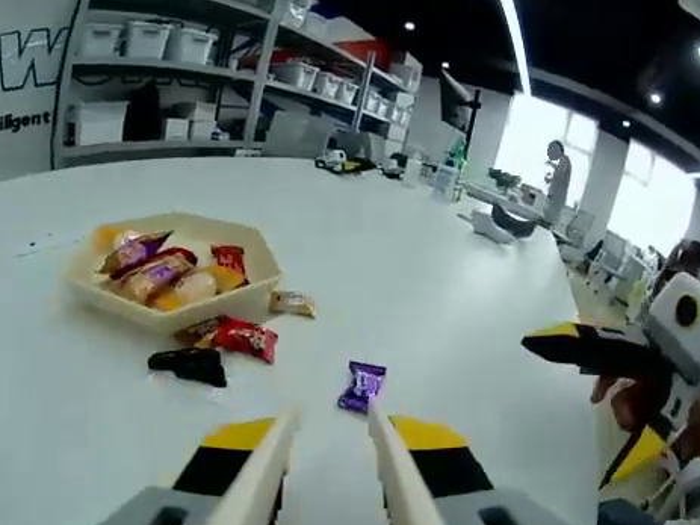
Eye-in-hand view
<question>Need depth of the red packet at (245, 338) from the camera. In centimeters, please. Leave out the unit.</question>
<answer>21.0</answer>
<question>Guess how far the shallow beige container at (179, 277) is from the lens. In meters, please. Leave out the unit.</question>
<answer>0.242</answer>
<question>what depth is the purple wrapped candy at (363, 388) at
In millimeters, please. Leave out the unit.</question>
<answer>199</answer>
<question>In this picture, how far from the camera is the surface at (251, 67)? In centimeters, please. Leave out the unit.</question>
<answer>227.4</answer>
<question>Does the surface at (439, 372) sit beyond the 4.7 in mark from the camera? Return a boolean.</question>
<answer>True</answer>
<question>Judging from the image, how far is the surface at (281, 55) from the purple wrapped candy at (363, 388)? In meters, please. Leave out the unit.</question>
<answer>3.559</answer>
